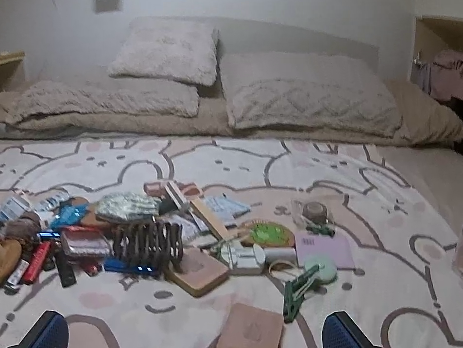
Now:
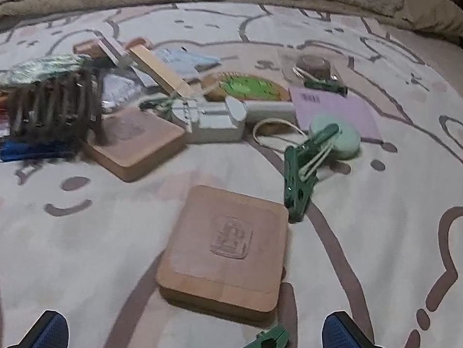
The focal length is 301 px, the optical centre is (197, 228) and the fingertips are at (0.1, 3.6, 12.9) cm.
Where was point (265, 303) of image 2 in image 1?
out of view
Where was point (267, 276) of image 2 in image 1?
out of view
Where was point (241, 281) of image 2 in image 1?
out of view
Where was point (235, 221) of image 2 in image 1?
[256, 322]
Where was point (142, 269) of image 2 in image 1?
[207, 344]
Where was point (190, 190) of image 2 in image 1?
[232, 305]
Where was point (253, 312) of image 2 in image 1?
out of view
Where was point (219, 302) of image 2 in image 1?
out of view
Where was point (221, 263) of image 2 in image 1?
[247, 341]
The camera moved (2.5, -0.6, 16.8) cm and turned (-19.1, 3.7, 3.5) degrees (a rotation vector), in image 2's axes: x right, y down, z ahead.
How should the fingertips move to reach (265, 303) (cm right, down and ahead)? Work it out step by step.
Match in image 1: out of view, so can't triangulate
Depth by eye ≈ 14.3 cm
Right of the camera ≈ 3.4 cm
Down from the camera ≈ 3.7 cm
From the fingertips = (right, down, depth) - fingertips = (3.4, 3.7, 14.3) - (0.1, 3.6, 12.9) = (3.3, 0.1, 1.4) cm
Between the fingers? maybe
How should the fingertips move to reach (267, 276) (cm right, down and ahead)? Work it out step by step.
Match in image 1: out of view, so can't triangulate
Depth by eye ≈ 15.2 cm
Right of the camera = (x - centre x) × depth / focal length = (267 - 197) × 15.2 / 301 = 3.5 cm
Down from the camera = (y - centre y) × depth / focal length = (276 - 228) × 15.2 / 301 = 2.4 cm
From the fingertips = (right, down, depth) - fingertips = (3.5, 2.4, 15.2) - (0.1, 3.6, 12.9) = (3.4, -1.2, 2.3) cm
Between the fingers? no
